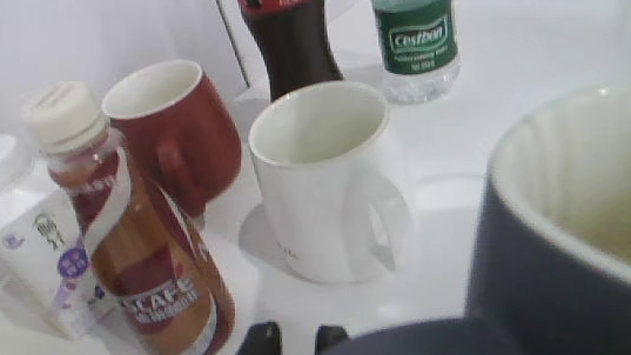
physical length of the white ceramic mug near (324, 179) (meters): 0.120
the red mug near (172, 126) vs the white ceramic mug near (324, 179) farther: red mug
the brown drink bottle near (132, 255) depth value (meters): 0.276
